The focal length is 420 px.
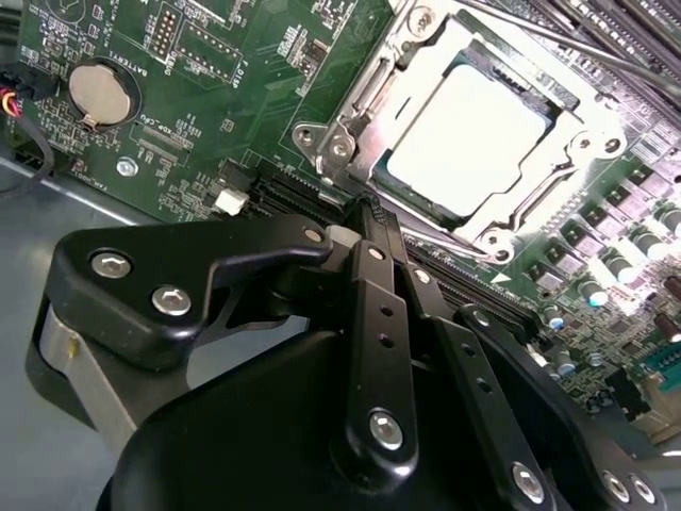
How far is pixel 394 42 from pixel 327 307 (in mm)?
83

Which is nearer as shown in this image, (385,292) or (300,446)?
(300,446)

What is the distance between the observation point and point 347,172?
15.6 centimetres

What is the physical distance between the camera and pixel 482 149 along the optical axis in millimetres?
145

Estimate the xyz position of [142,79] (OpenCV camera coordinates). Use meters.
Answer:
(-0.068, -0.060, 0.144)

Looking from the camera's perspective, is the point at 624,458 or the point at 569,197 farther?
the point at 569,197

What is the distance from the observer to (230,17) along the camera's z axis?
0.133 metres

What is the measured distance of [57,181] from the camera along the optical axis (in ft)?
0.525

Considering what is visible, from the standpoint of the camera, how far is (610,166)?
6.10 inches

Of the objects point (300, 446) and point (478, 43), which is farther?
point (478, 43)

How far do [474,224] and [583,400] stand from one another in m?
0.139

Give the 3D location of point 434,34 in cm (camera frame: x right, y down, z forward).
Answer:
(2.9, -6.6, 12.8)

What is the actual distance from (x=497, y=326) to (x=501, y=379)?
0.78 inches

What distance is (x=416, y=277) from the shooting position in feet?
0.416

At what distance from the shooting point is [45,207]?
16.0cm

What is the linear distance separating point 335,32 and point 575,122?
8.5cm

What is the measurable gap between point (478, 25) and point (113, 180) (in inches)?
5.63

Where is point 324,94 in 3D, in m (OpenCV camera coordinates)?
(-0.005, -0.054, 0.144)

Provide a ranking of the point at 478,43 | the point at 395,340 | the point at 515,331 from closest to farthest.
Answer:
1. the point at 395,340
2. the point at 478,43
3. the point at 515,331

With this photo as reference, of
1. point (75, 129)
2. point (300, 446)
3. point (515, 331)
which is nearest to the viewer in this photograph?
point (300, 446)

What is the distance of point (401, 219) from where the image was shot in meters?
0.168

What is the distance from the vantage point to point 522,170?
0.150 metres

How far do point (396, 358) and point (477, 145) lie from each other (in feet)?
0.302
